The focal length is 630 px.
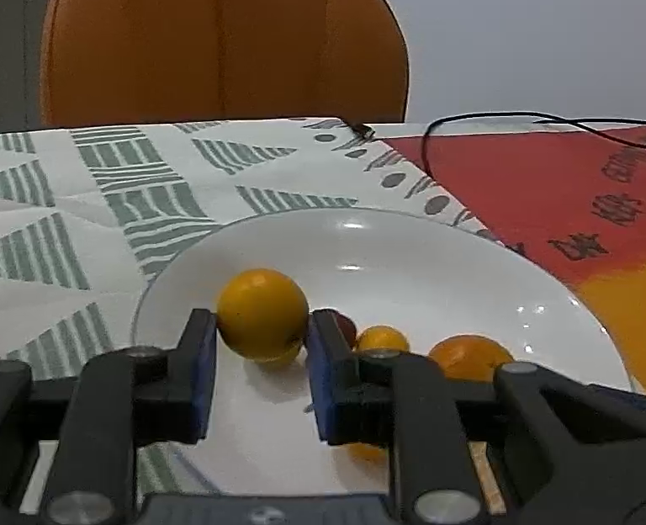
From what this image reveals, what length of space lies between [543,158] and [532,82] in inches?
19.12

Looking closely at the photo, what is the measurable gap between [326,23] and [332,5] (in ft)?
0.081

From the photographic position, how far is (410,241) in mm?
324

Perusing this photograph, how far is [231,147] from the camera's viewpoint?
45.4cm

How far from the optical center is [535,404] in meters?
0.088

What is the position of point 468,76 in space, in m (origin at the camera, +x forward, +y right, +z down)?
(1.110, 0.275, -0.340)

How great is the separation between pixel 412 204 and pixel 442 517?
1.149 feet

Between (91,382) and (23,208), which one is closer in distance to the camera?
(91,382)

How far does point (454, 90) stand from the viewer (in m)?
1.152

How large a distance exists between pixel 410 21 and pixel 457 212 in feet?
3.147

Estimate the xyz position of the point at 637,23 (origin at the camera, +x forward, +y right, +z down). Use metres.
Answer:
(0.770, 0.460, -0.322)

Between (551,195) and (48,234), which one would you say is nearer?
(48,234)

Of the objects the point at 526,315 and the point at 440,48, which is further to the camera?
the point at 440,48

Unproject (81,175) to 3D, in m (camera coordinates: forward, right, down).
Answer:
(0.382, -0.156, -0.054)

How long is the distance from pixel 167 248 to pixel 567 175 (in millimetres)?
374

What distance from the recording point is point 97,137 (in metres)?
0.438

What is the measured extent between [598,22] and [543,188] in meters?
0.494

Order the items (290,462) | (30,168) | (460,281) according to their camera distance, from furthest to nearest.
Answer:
(30,168), (460,281), (290,462)

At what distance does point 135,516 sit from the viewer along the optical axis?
0.064 m

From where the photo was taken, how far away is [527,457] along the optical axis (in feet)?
0.268

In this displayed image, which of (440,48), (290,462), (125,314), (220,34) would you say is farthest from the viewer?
(440,48)

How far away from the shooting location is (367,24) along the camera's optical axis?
761mm

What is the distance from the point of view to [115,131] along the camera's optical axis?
45.1cm
